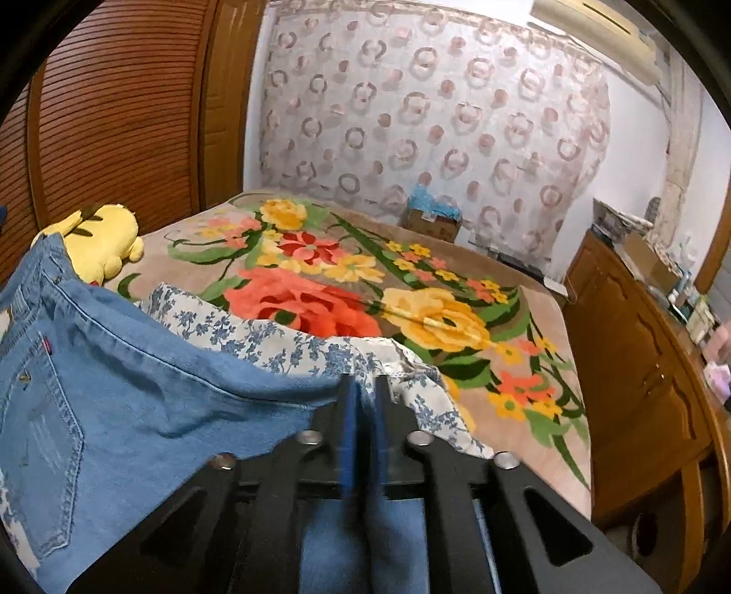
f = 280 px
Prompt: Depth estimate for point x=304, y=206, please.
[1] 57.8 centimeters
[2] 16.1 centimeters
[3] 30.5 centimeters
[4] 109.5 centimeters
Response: [4] 109.5 centimeters

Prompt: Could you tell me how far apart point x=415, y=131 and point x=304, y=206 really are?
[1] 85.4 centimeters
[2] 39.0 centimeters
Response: [1] 85.4 centimeters

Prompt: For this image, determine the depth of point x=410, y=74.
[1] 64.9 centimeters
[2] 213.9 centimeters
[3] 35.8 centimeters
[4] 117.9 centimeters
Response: [4] 117.9 centimeters

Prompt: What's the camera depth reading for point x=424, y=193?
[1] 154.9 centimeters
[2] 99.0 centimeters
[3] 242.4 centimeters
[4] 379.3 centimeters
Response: [1] 154.9 centimeters

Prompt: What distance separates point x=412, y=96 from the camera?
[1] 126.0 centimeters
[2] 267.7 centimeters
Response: [1] 126.0 centimeters

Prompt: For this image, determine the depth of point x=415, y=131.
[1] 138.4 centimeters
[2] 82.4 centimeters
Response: [1] 138.4 centimeters

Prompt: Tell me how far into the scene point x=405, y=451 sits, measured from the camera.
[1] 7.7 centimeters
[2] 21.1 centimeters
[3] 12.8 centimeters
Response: [1] 7.7 centimeters

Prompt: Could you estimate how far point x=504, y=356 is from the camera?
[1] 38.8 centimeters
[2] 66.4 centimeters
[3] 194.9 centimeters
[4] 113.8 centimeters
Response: [2] 66.4 centimeters

